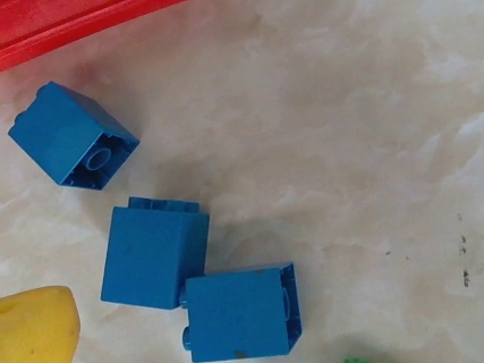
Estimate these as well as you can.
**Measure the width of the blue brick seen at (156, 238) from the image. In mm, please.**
41 mm

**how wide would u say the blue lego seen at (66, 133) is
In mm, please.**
49 mm

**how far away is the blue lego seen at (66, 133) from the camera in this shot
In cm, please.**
19.6 cm

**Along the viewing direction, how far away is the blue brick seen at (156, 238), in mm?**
181 mm

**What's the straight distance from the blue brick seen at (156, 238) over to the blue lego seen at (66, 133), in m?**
0.064 m

